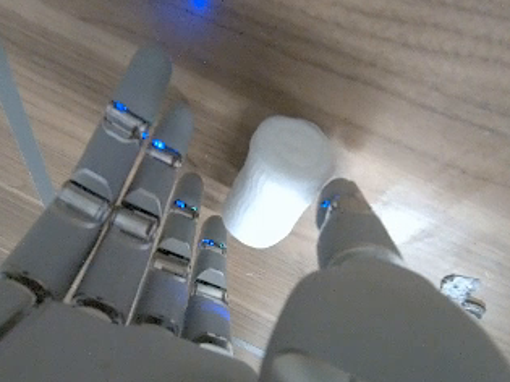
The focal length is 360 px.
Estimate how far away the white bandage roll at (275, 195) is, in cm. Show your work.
Actual span: about 5.3 cm
Opposite edges: (254, 246), (306, 122)
Span in pixels = sqrt((306 - 254)^2 + (246 - 122)^2) = 134 px
Distance = focal length * actual span / span in pixels = 360 * 5.3 / 134 = 14.2 cm
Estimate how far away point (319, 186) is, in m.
0.138
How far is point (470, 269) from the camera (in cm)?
17.0
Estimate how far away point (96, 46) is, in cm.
15.8
